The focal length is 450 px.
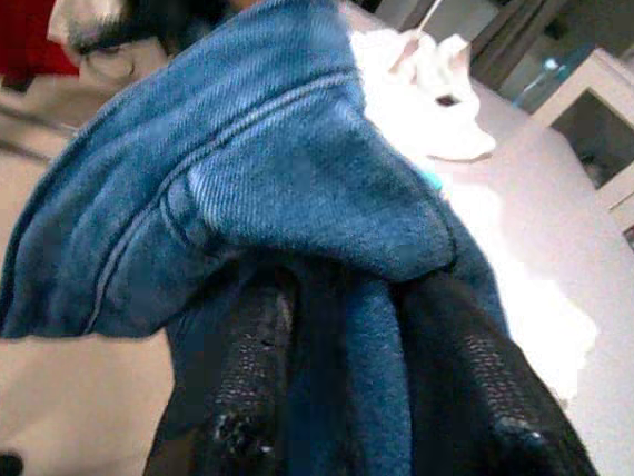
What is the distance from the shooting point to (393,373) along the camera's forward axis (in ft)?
0.251

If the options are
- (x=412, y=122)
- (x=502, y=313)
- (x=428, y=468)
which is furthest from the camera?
(x=412, y=122)

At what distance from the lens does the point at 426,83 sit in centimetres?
72.6

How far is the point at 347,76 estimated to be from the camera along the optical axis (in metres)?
0.089

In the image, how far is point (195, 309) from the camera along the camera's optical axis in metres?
0.115

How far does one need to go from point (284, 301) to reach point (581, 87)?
4.310ft

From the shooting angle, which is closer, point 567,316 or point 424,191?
point 424,191

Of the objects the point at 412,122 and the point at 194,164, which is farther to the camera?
the point at 412,122

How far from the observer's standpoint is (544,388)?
0.063 metres

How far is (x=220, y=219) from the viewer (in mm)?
84

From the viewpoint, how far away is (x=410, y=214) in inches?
3.21

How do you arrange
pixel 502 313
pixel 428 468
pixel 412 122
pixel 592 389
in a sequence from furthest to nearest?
pixel 412 122 → pixel 592 389 → pixel 502 313 → pixel 428 468

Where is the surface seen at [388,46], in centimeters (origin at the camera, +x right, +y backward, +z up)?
(11.9, -74.8, 31.8)

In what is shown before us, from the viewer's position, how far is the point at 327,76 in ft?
0.280

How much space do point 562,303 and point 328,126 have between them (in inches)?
21.17

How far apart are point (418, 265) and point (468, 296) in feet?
0.033

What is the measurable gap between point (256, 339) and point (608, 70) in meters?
1.314

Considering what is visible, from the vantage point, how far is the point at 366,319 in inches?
3.21

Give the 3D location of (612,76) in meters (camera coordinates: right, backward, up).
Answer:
(0.705, -1.085, 0.386)

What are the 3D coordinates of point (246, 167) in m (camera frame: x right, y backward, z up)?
(-0.013, -0.085, 0.013)

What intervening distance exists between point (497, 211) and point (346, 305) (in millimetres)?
631

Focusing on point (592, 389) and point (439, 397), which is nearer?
point (439, 397)

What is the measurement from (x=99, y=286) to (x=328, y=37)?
0.274ft
